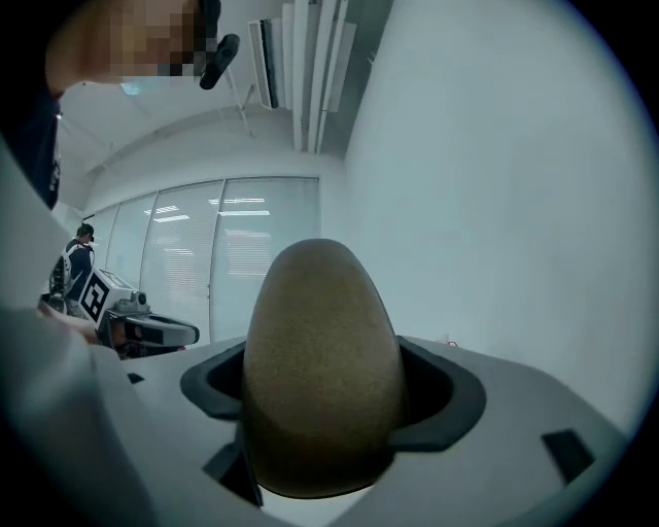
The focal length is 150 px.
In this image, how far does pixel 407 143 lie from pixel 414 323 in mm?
731

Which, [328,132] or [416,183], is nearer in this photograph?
[416,183]

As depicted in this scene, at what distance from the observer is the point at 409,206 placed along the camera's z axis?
56.4 centimetres

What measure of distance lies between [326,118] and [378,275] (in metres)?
2.41

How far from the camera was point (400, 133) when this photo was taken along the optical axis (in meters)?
0.56

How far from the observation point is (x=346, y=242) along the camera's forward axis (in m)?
1.53

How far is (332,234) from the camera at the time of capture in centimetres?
153.1

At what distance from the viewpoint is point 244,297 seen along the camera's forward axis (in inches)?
52.85

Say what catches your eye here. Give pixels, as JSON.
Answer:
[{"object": "tan glasses case", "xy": [320, 360]}]

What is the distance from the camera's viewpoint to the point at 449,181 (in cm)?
35.5

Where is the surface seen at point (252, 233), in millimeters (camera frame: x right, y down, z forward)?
(-770, -285, 1459)

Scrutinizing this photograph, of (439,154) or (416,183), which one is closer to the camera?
(439,154)

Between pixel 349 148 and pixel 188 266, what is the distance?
2105 millimetres

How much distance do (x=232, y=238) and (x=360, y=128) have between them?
1582 millimetres

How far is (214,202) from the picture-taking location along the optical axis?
1.46m

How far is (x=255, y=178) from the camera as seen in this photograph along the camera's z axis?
156.8cm

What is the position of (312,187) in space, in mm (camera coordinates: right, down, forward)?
(-187, -817, 1623)
